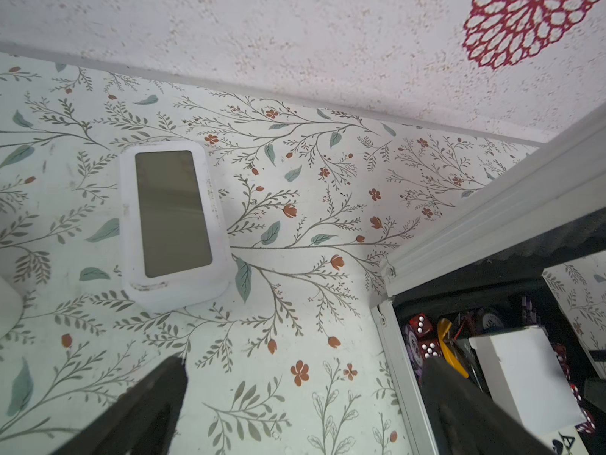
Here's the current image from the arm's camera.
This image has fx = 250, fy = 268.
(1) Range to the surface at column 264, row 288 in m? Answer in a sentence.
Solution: Relative to the camera, the surface at column 264, row 288 sits at a depth of 0.243 m.
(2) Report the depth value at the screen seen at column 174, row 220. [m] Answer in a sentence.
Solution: Measured from the camera, the screen seen at column 174, row 220 is 0.208 m away.
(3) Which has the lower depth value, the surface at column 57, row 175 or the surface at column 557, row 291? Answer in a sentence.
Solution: Comparing how far the surface at column 57, row 175 and the surface at column 557, row 291 are from the camera, the nearer is the surface at column 57, row 175.
